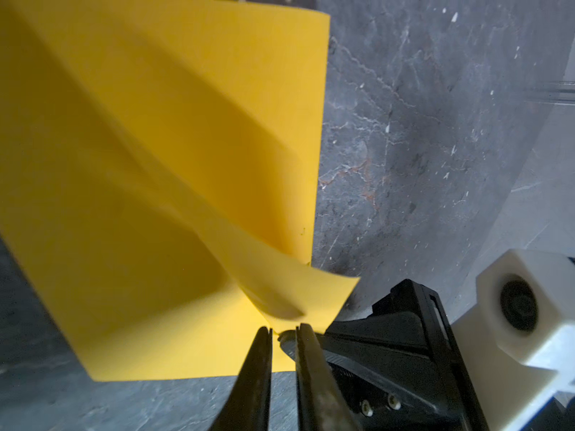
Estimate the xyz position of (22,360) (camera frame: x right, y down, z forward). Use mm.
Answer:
(-72, 37, 66)

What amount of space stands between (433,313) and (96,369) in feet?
0.562

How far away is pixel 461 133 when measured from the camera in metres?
0.222

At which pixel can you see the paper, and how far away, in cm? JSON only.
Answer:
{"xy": [127, 187], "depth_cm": 6.6}

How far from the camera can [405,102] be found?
141mm

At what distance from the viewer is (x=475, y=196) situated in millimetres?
354

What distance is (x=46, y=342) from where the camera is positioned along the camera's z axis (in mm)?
69

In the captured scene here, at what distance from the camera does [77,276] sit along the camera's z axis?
66mm

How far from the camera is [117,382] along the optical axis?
88 millimetres

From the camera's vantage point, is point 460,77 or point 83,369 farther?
point 460,77

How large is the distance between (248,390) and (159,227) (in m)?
0.050

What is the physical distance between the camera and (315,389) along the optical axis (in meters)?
0.065

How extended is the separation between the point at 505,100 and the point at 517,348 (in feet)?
0.966

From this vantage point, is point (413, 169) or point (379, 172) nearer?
point (379, 172)

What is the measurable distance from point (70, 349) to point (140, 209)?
1.79 inches

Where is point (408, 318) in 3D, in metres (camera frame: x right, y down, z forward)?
(0.071, 0.055, 0.144)

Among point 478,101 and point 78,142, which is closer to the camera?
point 78,142

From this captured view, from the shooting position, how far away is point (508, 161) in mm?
430
